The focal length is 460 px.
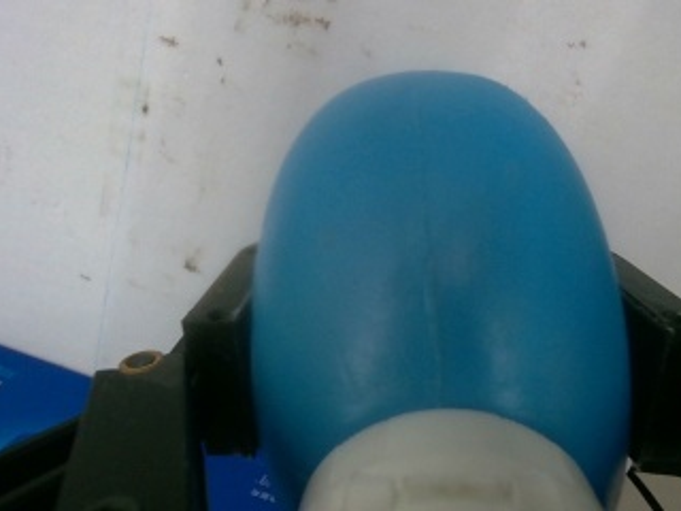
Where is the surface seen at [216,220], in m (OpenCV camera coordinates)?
(-0.059, -0.017, 0.227)

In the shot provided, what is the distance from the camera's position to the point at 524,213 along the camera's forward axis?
70 millimetres

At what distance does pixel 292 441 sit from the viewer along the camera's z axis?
0.069m

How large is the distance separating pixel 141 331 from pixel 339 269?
8.36 inches

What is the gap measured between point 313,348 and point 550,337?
34 mm

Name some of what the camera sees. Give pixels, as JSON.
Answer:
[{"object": "white cap", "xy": [450, 469]}]

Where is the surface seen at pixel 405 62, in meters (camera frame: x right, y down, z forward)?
(0.028, -0.082, 0.194)

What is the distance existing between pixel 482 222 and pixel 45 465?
7.3 cm

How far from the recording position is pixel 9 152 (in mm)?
232

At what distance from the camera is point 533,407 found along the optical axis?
0.197 feet

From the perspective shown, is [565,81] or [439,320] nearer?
[439,320]

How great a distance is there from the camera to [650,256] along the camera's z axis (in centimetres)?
20.3

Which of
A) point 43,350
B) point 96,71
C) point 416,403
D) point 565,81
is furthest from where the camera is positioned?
point 43,350

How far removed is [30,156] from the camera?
0.231 meters

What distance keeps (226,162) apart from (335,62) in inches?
2.64

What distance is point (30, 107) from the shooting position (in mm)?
224

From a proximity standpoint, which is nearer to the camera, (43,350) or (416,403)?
(416,403)

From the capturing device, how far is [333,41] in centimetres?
19.6
